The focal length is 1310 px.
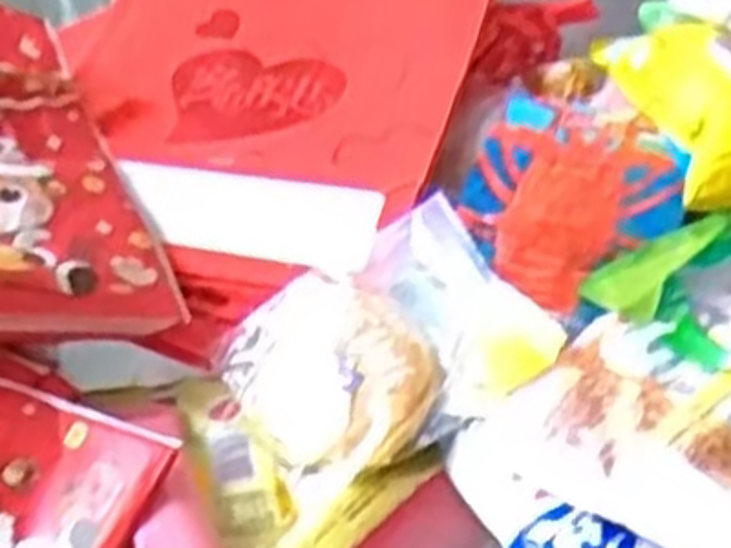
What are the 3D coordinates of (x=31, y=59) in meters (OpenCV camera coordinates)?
(-0.167, -0.107, 0.663)

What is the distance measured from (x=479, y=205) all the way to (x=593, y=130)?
0.236 feet

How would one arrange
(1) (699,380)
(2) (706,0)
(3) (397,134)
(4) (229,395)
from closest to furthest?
(1) (699,380) < (4) (229,395) < (3) (397,134) < (2) (706,0)

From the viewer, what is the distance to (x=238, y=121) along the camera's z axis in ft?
2.12

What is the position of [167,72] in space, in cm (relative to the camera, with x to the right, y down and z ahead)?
(-10.1, -10.3, 67.5)

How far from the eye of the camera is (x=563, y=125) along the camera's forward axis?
0.62 meters

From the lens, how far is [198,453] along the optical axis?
521mm

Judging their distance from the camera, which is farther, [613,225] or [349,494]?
[613,225]

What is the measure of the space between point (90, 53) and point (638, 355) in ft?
1.12

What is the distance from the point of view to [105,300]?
0.53m

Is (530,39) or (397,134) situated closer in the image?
(397,134)

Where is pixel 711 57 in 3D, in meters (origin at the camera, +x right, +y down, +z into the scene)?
(0.154, -0.096, 0.590)

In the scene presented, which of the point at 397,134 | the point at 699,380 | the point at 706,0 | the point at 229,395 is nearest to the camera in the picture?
the point at 699,380

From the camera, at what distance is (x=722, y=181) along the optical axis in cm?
54.0

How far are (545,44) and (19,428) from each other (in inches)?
15.02

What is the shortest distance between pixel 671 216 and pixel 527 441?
151mm

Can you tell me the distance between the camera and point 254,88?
26.14 inches

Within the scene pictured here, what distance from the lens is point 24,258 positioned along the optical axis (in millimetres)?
532

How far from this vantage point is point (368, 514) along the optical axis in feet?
1.62

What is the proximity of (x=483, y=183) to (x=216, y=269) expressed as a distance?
0.13 metres

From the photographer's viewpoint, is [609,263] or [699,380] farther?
[609,263]

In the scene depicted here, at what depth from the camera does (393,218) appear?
0.58 m

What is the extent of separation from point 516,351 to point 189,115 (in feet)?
0.75
